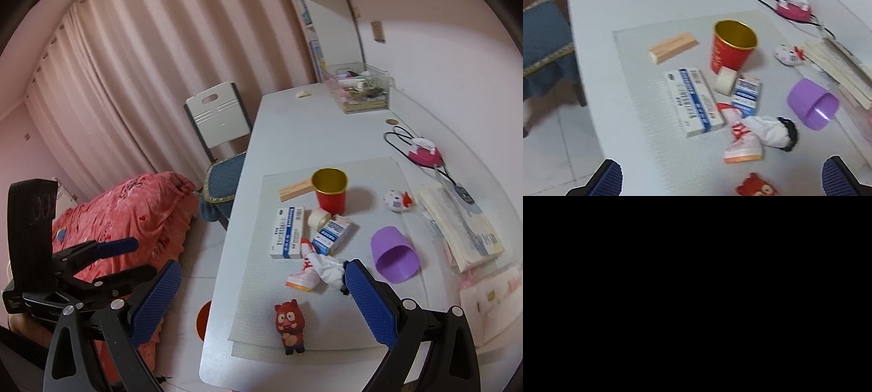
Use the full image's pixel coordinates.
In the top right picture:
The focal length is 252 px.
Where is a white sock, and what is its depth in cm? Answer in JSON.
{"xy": [743, 147], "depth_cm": 32.9}
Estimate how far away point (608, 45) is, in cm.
41.5
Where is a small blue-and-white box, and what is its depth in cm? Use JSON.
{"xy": [747, 94], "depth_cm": 38.3}
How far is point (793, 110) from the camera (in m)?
0.41
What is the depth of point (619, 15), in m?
0.47
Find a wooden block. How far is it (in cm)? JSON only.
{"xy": [674, 47], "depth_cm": 42.3}
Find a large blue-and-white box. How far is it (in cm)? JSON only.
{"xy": [694, 101], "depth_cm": 36.2}
